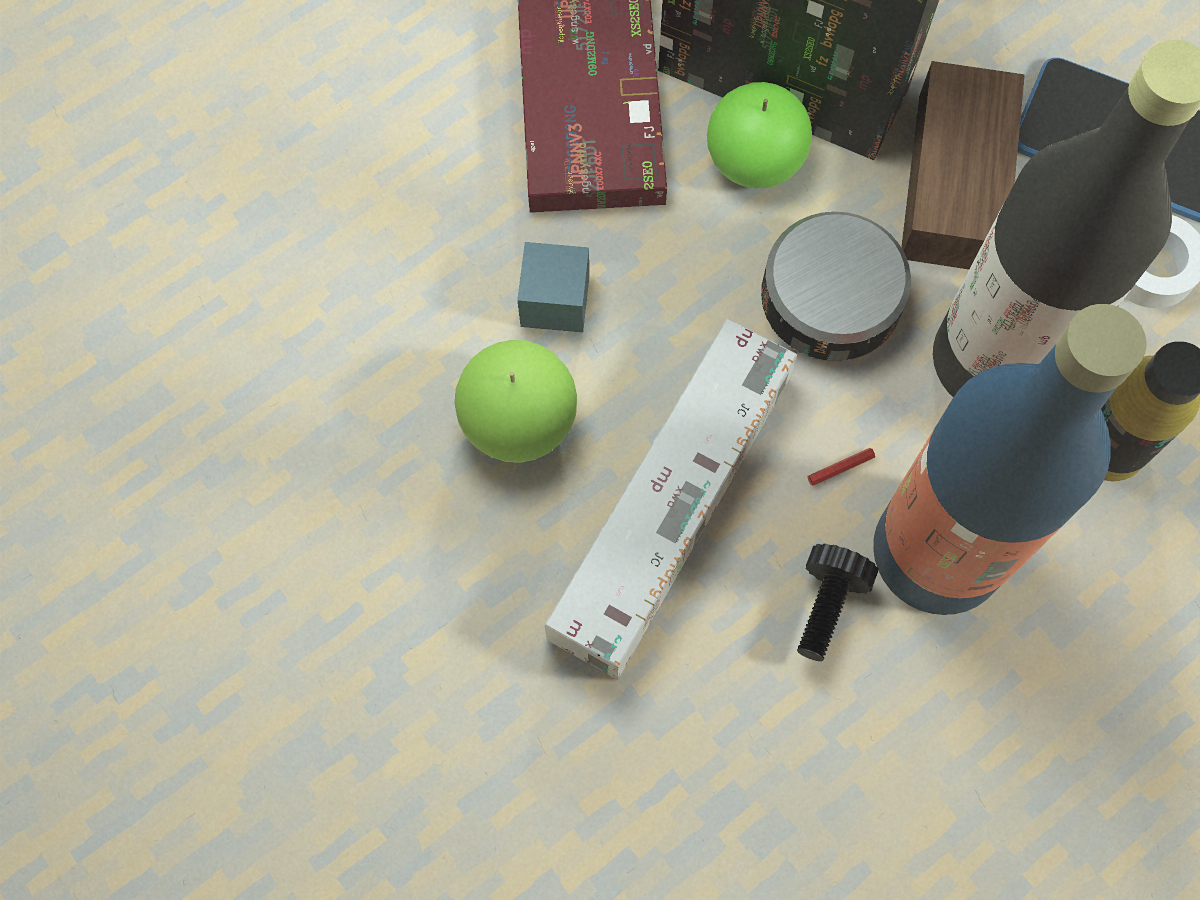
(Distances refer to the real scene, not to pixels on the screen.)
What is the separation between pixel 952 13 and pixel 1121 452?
0.325m

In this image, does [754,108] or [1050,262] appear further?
[754,108]

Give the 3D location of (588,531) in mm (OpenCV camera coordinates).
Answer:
(-7, 47, 863)

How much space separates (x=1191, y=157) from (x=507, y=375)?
453mm

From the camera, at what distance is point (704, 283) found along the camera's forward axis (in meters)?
0.914

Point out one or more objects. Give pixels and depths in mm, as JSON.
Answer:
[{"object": "can", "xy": [835, 286], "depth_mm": 875}]

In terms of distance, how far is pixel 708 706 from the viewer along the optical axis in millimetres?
830

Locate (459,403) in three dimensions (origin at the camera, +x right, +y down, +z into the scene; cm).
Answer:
(-7.8, -2.6, 83.9)

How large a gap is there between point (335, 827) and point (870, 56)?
20.41 inches

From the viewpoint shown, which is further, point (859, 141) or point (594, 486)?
point (859, 141)

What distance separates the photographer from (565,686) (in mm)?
834

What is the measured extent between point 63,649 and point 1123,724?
23.15 inches

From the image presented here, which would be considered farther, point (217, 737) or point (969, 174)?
point (969, 174)

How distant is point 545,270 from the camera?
0.875m

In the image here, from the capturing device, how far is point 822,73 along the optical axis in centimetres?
88.5

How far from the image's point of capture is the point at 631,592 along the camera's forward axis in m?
0.811

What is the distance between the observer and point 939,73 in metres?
0.918

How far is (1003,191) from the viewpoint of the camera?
2.923 ft
